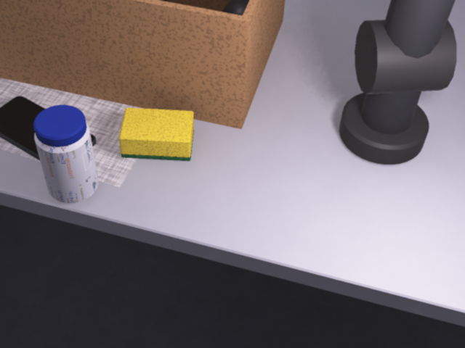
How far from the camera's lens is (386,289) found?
71.3 centimetres

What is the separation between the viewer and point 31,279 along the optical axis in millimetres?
1667

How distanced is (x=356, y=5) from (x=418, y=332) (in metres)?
0.883

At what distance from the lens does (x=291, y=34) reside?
1021 mm

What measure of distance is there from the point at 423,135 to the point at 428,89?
74 mm

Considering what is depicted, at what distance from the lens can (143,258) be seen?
67.80 inches

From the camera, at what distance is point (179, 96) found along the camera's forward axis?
86.1cm

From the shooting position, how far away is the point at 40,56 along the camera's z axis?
2.873 feet

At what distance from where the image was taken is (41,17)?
2.708 feet

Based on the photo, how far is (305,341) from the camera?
1.578 m

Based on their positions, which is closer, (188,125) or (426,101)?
(188,125)

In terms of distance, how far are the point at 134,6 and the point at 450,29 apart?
0.366m

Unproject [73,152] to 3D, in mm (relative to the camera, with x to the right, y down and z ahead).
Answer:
(-173, -23, 714)

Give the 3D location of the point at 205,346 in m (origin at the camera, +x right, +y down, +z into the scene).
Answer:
(-0.065, 0.410, 1.560)

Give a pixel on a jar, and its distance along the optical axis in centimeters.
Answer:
[66,153], 71.1 centimeters

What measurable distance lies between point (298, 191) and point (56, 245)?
109.8cm

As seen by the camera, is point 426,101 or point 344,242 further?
point 426,101

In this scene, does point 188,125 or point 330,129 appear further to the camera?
point 330,129
